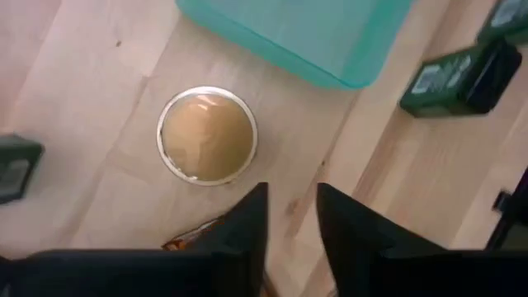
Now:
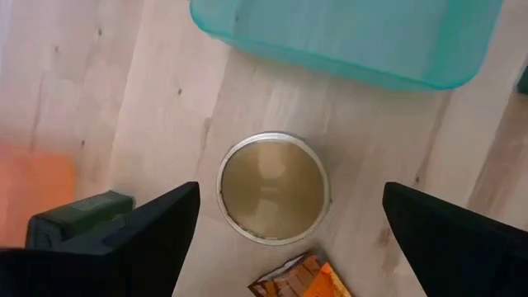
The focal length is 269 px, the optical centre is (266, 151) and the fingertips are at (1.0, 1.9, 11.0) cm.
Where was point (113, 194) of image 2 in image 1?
[18, 138]
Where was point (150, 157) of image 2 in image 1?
[71, 105]
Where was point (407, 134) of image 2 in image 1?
[321, 125]
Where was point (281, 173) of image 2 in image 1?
[219, 123]
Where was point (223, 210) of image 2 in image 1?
[160, 149]
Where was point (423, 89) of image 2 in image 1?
[338, 86]
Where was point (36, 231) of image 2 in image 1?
out of view
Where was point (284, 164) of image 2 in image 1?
[223, 116]
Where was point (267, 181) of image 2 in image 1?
[206, 128]
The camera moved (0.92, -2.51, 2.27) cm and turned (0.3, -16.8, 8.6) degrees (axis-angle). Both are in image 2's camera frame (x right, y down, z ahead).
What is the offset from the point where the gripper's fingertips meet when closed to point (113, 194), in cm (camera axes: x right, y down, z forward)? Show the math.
Same point in image 1: (18, 138)
Lens distortion: small
Without the rotation = (18, 138) rotated by (-0.3, 16.8, -8.6) degrees = (136, 167)
Disparity in y = 167 − 194 = -27 px
Pixels from centre = 167 − 151 = 16 px
Depth = (focal length × move down − pixels from centre × move ahead) ÷ disparity = (269 × (-2.51) − 16 × 2.27) ÷ (-27) = (-675.19 − 36.32) ÷ (-27) = -711.51 ÷ (-27) = 26.4 cm
Right of the camera ≈ -15.2 cm
Down from the camera ≈ 4.3 cm
From the fingertips = (right, down, depth) − fingertips = (-15.2, 4.3, 26.4) − (1.0, 1.9, 11.0) = (-16.2, 2.4, 15.4) cm
Would the fingertips close on that exact spot? no
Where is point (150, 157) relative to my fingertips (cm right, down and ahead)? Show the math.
Same point in image 1: (71, 105)
Lens distortion: small
Without the rotation = (71, 105) rotated by (-0.3, 16.8, -8.6) degrees = (169, 133)
Disparity in y = 133 − 157 = -24 px
Pixels from centre = 133 − 151 = -18 px
Depth = (focal length × move down − pixels from centre × move ahead) ÷ disparity = (269 × (-2.51) − (-18) × 2.27) ÷ (-24) = (-675.19 − (-40.86)) ÷ (-24) = -634.33 ÷ (-24) = 26.4 cm
Right of the camera = (x − centre x) × depth ÷ focal length = (150 − 266) × 26.4 ÷ 269 = -11.4 cm
Down from the camera = (y − centre y) × depth ÷ focal length = (157 − 151) × 26.4 ÷ 269 = 0.6 cm
From the fingertips = (right, down, depth) − fingertips = (-11.4, 0.6, 26.4) − (1.0, 1.9, 11.0) = (-12.4, -1.3, 15.4) cm
Would the fingertips close on that exact spot? no
